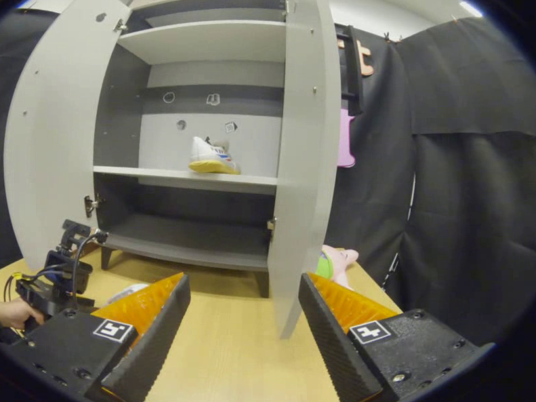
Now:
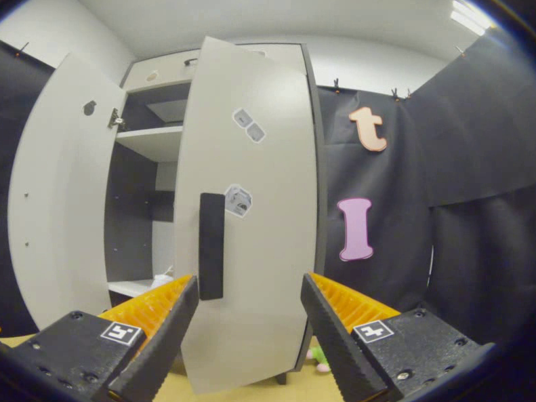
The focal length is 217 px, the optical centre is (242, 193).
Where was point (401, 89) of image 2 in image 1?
[393, 34]
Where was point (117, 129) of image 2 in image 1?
[120, 32]
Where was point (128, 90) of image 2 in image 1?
[133, 8]
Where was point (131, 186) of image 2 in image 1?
[126, 81]
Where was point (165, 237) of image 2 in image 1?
[153, 129]
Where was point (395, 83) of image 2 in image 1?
[388, 29]
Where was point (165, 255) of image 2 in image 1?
[152, 146]
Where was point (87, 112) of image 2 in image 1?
[98, 20]
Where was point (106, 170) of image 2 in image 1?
[107, 63]
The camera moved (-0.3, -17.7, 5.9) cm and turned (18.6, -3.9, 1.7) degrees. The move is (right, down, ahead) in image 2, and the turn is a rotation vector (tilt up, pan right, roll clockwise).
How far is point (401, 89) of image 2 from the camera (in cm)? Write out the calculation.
Match in image 1: (393, 34)
Lens distortion: too large to triangulate
Depth ~ 96.7 cm
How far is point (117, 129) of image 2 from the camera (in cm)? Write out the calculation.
Match in image 1: (120, 32)
Lens distortion: too large to triangulate
Depth ~ 50.2 cm
